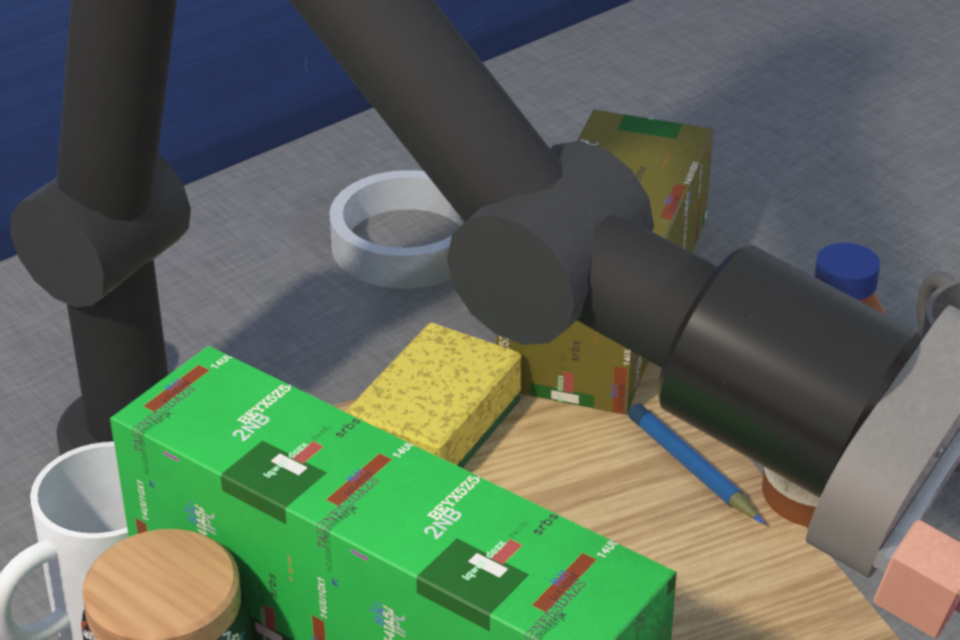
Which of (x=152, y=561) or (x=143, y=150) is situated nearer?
(x=152, y=561)

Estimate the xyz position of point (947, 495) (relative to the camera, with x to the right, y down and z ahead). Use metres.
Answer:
(0.243, 0.091, 1.024)

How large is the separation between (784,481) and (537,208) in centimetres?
30.3

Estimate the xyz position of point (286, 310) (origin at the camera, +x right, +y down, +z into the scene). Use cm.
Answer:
(-11.3, -0.6, 115.4)

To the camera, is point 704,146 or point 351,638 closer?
point 351,638

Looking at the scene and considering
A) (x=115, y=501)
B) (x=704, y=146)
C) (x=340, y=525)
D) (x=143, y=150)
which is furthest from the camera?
(x=704, y=146)

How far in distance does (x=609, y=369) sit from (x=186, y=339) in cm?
25.0

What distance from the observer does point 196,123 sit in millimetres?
1412

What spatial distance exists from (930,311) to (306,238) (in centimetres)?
39.4

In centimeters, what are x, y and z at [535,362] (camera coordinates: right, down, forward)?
(3.0, 2.3, 107.3)

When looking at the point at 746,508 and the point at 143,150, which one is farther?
the point at 746,508

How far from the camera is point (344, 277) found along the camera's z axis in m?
1.18

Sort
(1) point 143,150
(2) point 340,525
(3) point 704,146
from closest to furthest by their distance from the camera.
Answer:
(2) point 340,525, (1) point 143,150, (3) point 704,146

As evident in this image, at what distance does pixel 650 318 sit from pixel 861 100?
25.17 inches

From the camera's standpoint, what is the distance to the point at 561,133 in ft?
4.29

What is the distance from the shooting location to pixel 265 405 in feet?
2.69

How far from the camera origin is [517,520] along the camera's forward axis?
0.76 meters

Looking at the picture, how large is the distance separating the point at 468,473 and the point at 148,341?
0.25m

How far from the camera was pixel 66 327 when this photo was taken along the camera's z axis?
1141mm

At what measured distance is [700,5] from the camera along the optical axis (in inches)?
57.03

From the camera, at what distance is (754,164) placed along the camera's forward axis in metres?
1.28

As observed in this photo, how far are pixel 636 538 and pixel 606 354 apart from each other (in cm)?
10.8

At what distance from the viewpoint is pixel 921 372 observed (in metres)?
0.72
